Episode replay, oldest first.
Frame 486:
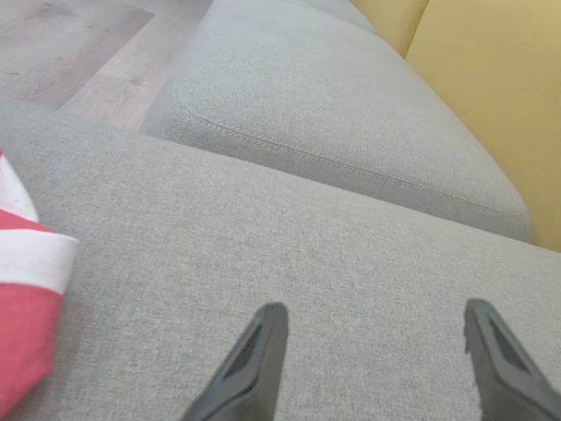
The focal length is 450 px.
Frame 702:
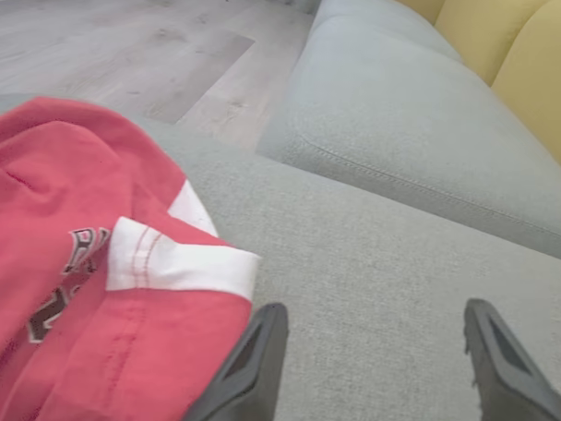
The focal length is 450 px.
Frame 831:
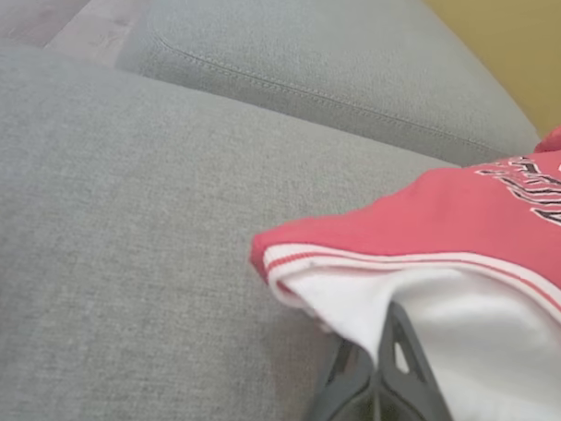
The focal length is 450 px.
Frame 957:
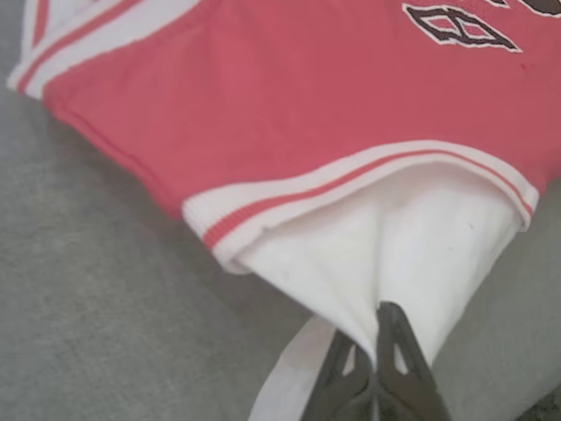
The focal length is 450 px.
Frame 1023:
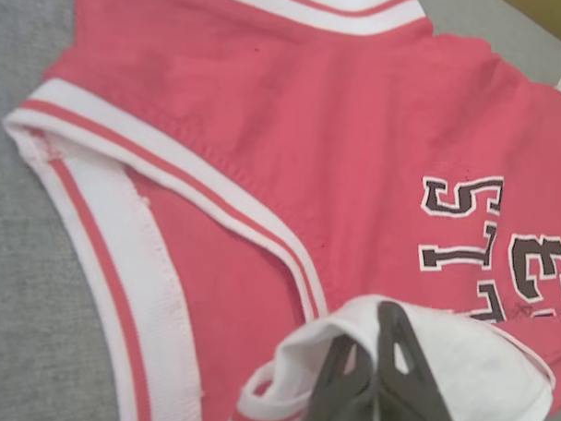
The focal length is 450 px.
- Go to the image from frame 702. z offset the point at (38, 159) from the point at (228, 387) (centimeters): 17
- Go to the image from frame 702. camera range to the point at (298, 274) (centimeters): 27
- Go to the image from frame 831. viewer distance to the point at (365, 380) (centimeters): 8
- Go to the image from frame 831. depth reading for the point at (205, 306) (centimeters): 17
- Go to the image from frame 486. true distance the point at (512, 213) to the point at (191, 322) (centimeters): 57
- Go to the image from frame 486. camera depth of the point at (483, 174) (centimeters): 65
